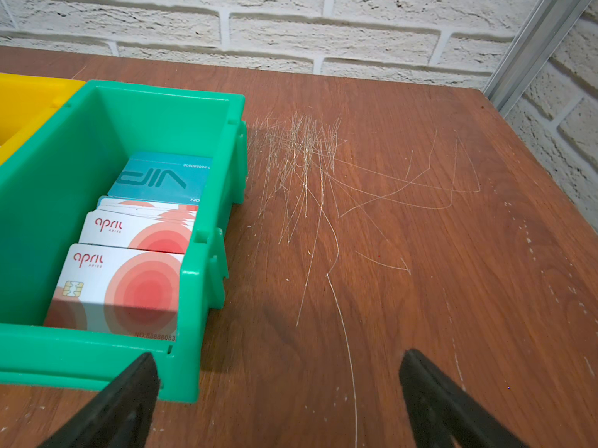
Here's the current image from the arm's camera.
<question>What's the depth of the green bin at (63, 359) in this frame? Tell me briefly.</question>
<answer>It's about 4.3 inches away.</answer>
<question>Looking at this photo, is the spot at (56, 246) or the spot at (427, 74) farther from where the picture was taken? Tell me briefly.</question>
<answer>It would be the spot at (427, 74).</answer>
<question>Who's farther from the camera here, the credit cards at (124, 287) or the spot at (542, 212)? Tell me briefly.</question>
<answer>The spot at (542, 212), by depth.</answer>
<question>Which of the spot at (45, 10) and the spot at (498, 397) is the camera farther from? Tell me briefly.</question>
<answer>The spot at (45, 10) is further.</answer>
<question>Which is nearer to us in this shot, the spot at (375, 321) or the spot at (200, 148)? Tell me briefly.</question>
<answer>Should be the spot at (375, 321).</answer>
